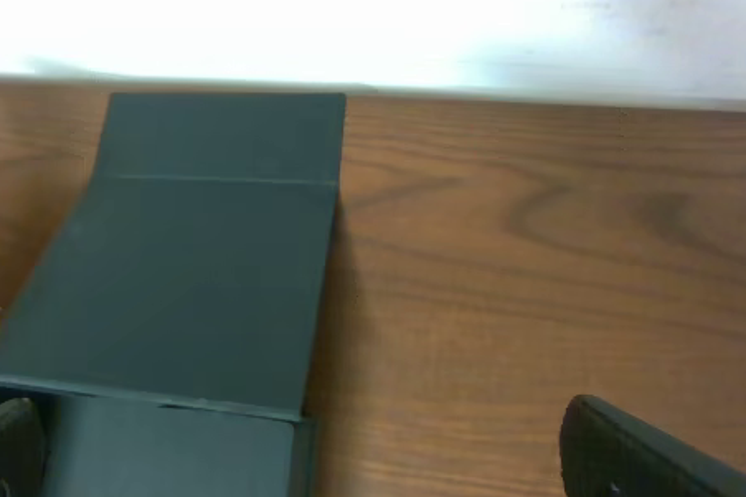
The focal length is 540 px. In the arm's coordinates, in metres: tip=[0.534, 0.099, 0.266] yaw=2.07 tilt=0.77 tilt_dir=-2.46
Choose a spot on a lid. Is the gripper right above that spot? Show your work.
Lid: at (198, 263)
Going straight down, the gripper lands at: (364, 431)
Error right in the picture ≈ -0.105 m
Error up in the picture ≈ 0.105 m
Picture right, in the arm's axes = (cos(yaw), sin(yaw)) = (cos(2.07), sin(2.07)) = (-0.479, 0.878)
Picture up, in the arm's axes = (-sin(yaw), cos(yaw)) = (-0.878, -0.479)
Move = error right * picture right + error up * picture up = -0.105 * (-0.479, 0.878) + 0.105 * (-0.878, -0.479) = (-0.042, -0.142) m
New position = tip + move = (0.534, 0.099) + (-0.042, -0.142) = (0.492, -0.043) m
Length of the move = sqrt((-0.042)^2 + (-0.142)^2) = 0.148 m
Lined up (within 0.02 m)? 0.148 >= 0.02, so no
